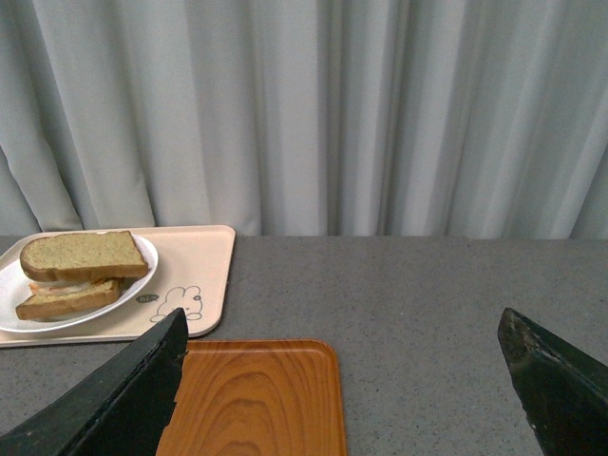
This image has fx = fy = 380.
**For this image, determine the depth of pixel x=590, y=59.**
about 555 mm

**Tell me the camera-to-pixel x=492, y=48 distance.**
about 565 mm

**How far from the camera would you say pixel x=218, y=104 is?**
about 575 mm

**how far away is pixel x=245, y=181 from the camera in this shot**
about 648 mm

